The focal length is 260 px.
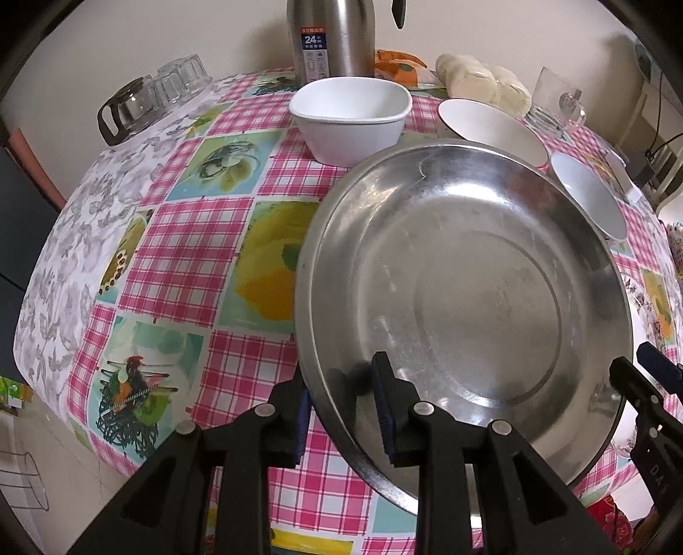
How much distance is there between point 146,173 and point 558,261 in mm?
471

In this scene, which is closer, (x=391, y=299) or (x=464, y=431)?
(x=464, y=431)

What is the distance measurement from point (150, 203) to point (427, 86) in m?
0.42

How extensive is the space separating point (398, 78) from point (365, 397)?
0.40 m

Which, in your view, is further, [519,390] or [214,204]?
[214,204]

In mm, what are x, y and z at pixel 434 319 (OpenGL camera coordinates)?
(52, -14, -137)

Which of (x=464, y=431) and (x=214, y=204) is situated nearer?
(x=464, y=431)

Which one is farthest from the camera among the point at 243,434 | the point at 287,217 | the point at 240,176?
the point at 240,176

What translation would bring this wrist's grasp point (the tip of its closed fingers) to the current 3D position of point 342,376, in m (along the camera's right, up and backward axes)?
(0.001, -0.002, 0.019)

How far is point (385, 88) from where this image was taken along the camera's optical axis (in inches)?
8.09

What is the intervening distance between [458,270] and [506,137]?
18.6cm

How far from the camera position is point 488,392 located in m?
0.12

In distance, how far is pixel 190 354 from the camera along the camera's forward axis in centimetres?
16.2

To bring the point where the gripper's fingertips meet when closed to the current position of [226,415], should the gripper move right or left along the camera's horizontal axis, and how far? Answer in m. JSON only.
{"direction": "left", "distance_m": 0.073}

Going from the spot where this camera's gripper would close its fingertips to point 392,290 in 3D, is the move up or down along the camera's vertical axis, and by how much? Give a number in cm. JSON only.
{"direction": "up", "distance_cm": 3.6}

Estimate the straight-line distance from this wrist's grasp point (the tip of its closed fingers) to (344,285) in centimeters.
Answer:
3.9

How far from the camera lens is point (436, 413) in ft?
0.24

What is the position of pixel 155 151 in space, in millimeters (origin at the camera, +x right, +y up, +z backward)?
(-286, 220, -284)

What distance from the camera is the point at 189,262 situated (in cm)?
19.4

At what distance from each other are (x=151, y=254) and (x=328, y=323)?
0.20 metres

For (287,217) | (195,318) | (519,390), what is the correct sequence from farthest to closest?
(287,217), (195,318), (519,390)

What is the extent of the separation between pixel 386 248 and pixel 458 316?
57 mm

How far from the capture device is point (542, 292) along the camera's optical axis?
142 millimetres

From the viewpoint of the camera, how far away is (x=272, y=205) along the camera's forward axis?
0.21 m

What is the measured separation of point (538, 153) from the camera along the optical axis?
165mm

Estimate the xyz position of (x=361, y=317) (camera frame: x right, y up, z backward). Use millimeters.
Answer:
(11, -12, -134)

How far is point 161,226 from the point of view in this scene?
21.4 cm
